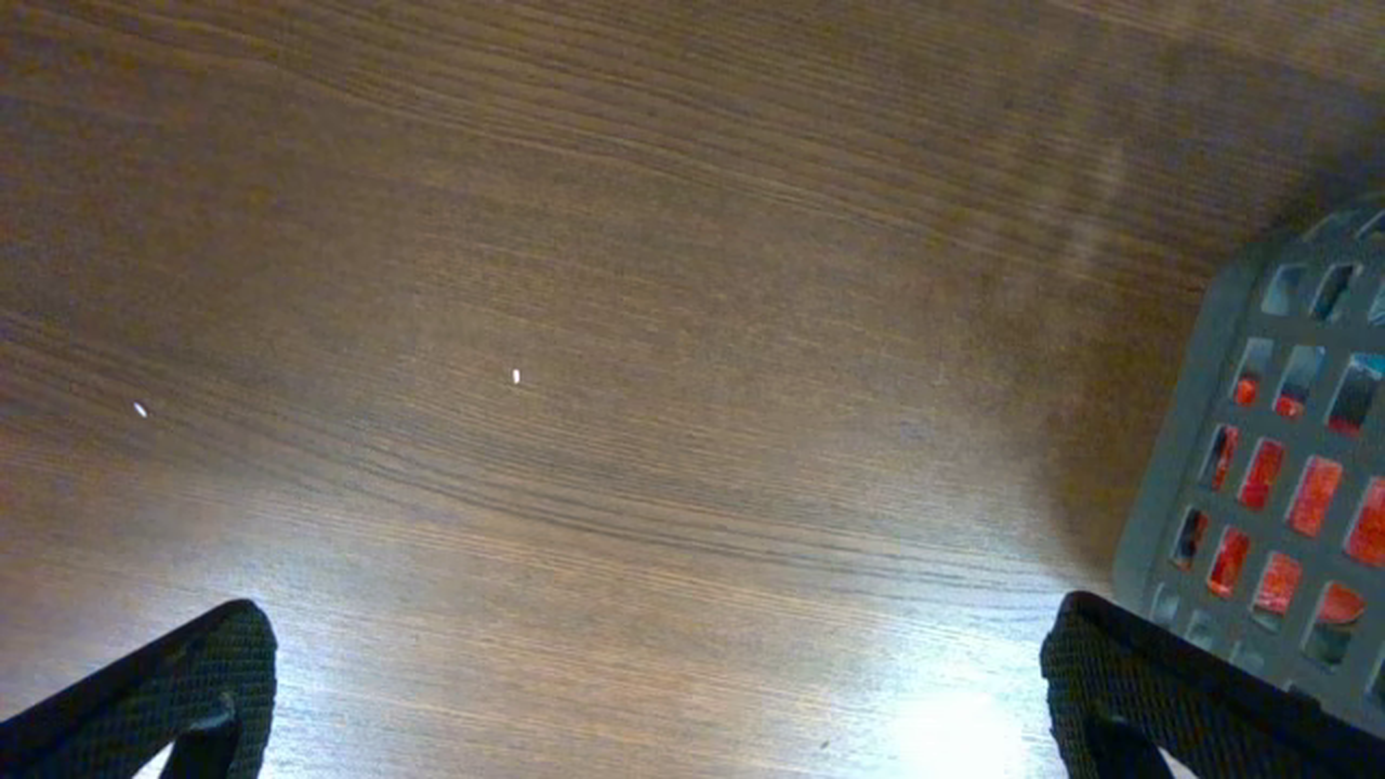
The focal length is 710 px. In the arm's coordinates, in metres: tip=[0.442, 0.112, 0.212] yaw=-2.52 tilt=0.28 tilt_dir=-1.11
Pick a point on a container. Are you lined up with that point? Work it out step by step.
Container: at (1277, 436)
Going straight down, the gripper lands at: (672, 376)
Error right in the picture ≈ 0.232 m
Error up in the picture ≈ -0.014 m
Picture right, in the arm's axes = (cos(yaw), sin(yaw)) = (cos(-2.52), sin(-2.52)) = (-0.813, -0.582)
Picture up, in the arm's axes = (-sin(yaw), cos(yaw)) = (0.582, -0.813)
Move = error right · picture right + error up · picture up = 0.232 · (-0.813, -0.582) + (-0.014) · (0.582, -0.813) = (-0.197, -0.124) m
New position = tip + move = (0.442, 0.112) + (-0.197, -0.124) = (0.245, -0.012) m
Distance to move = √((-0.197)² + (-0.124)²) = 0.233 m
Lined up (within 0.02 m)? 0.233 ≥ 0.02, so no
